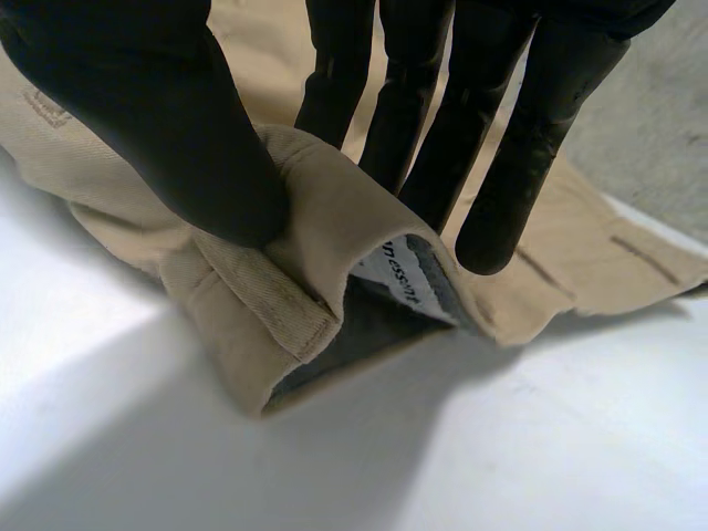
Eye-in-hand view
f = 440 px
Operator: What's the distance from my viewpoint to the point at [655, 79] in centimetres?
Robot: 55.2 cm
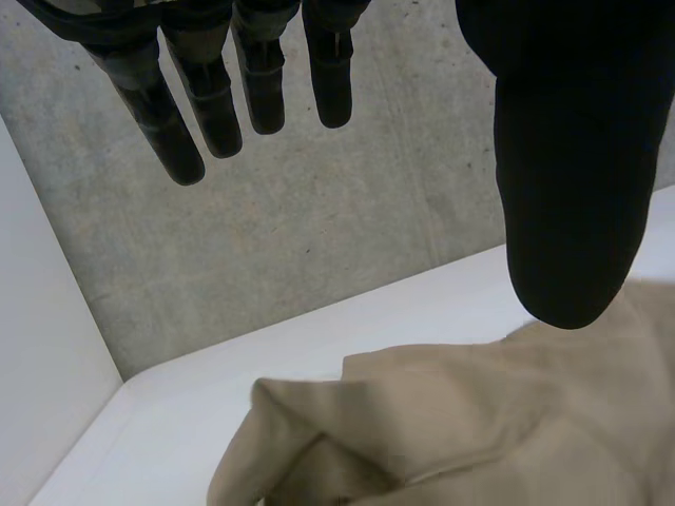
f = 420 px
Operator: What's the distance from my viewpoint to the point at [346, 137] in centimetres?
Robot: 67.4 cm
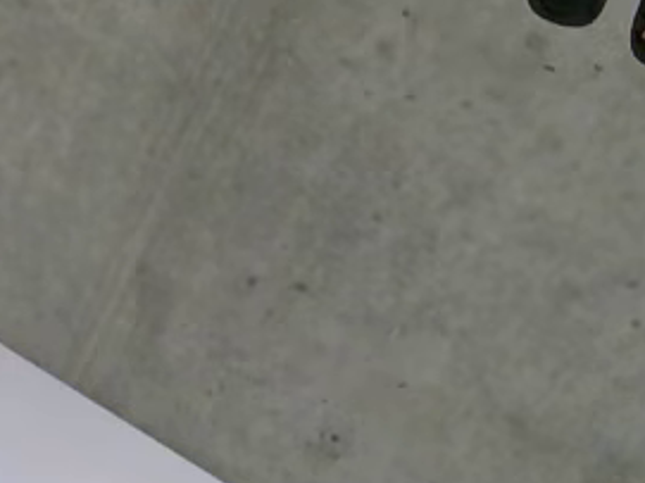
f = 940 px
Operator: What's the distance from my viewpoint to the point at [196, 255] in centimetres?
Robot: 73.4 cm
